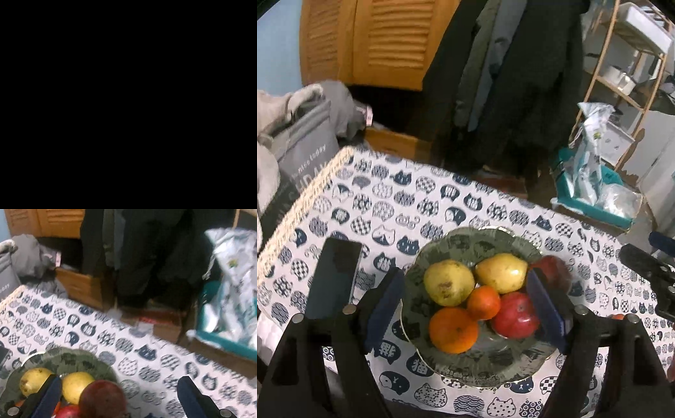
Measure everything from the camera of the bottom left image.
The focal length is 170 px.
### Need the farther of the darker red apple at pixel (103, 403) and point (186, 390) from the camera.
The darker red apple at pixel (103, 403)

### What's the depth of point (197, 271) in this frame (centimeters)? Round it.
50 cm

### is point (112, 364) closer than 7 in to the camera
No

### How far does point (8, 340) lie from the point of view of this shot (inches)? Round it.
15 in

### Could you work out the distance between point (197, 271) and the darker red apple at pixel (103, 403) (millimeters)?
472 mm

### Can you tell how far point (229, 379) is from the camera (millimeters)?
296 mm

